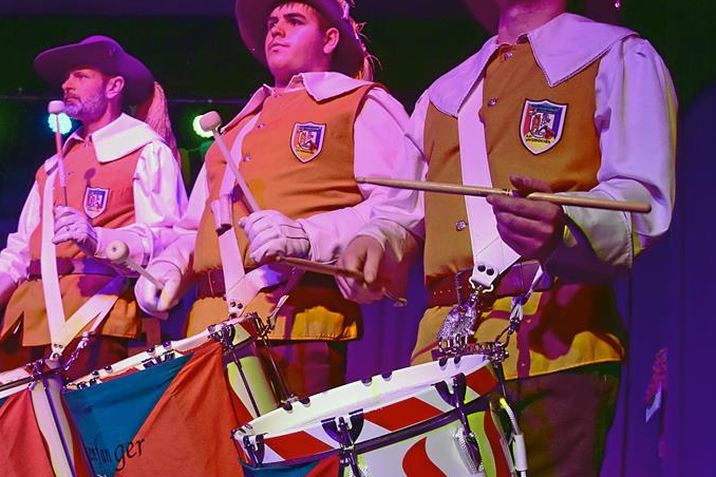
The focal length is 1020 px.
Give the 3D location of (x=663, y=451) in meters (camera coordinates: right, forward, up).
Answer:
(1.17, 3.90, -0.81)

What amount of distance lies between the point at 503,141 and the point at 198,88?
3.16 meters

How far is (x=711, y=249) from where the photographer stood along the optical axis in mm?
3389

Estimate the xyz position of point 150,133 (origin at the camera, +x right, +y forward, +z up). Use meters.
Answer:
(-0.56, 2.72, 0.28)

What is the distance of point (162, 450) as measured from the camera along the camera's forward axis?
68.2 inches

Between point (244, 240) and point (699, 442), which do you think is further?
point (699, 442)

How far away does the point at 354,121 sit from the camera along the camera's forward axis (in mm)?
2081

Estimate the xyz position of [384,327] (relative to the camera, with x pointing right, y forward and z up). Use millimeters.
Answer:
(139, 5253, -460)

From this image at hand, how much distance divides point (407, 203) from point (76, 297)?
993 millimetres

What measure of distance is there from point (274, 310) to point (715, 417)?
2.00 metres

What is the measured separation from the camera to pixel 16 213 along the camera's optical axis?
5745 mm

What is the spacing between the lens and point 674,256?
405cm

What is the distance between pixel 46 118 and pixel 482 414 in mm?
4383

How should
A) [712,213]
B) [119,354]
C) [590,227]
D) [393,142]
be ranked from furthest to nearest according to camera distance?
[712,213] → [119,354] → [393,142] → [590,227]

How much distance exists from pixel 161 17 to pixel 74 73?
152 centimetres

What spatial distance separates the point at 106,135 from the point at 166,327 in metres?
2.79

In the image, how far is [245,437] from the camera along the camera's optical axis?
143 cm

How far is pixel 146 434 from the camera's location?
1.74 m

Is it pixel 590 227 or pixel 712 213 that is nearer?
pixel 590 227

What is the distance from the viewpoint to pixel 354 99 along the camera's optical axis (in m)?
2.11

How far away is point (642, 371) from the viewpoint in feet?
14.3

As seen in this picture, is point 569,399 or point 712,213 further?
point 712,213

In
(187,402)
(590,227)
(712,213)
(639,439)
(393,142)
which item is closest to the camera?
(590,227)
